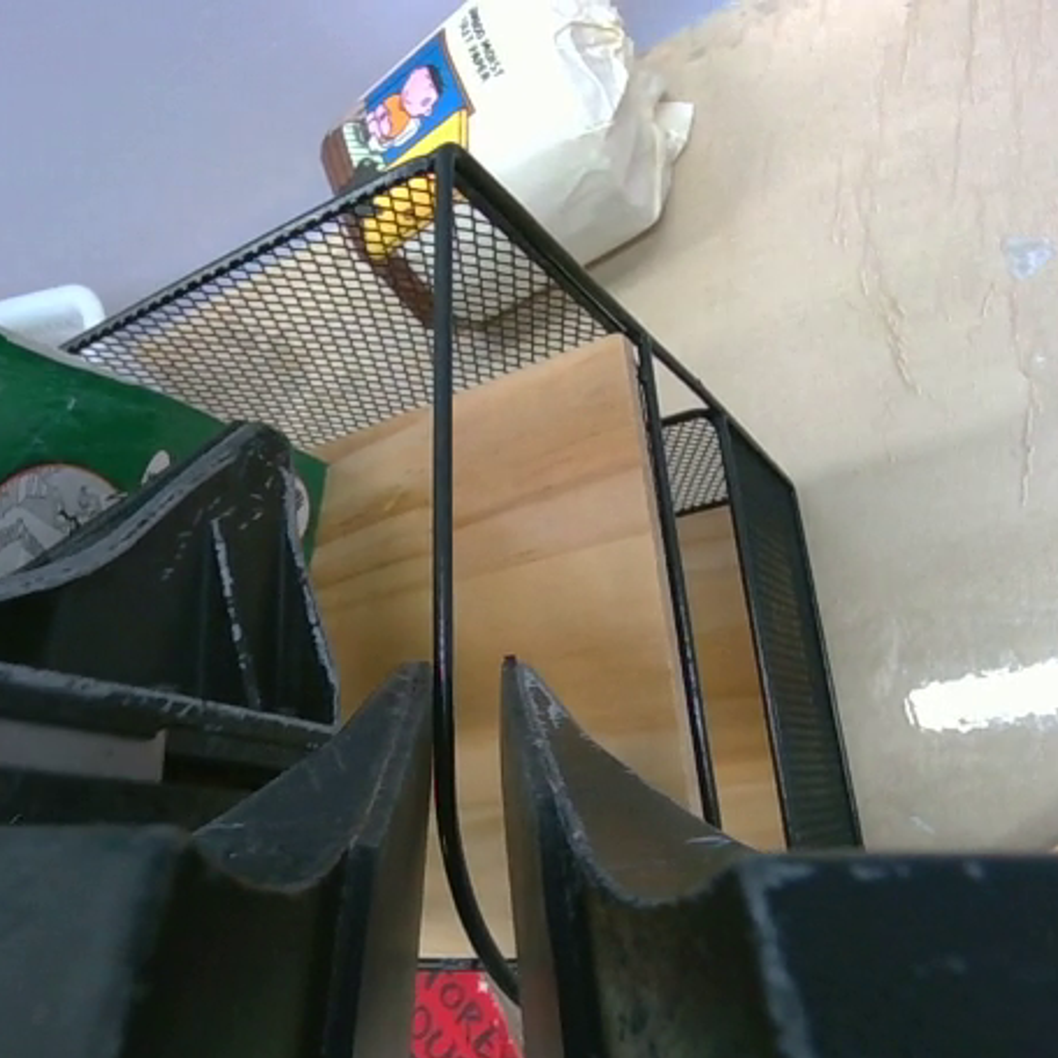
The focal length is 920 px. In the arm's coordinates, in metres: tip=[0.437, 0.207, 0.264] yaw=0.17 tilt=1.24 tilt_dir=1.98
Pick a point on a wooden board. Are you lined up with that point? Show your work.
Wooden board: at (553, 499)
Spot straight below the gripper: (649, 726)
Error right in the picture ≈ -0.021 m
Error up in the picture ≈ 0.058 m
Picture right, in the arm's axes = (cos(yaw), sin(yaw)) = (cos(0.17), sin(0.17)) = (0.986, 0.169)
Picture up, in the arm's axes = (-sin(yaw), cos(yaw)) = (-0.169, 0.986)
Move = error right × picture right + error up × picture up = -0.021 × (0.986, 0.169) + 0.058 × (-0.169, 0.986) = (-0.031, 0.054) m
Target = tip + move = (0.437, 0.207) + (-0.031, 0.054) = (0.406, 0.261) m
Length of the move = √((-0.031)² + 0.054²) = 0.062 m
Lined up (within 0.02 m)? 0.062 ≥ 0.02, so no
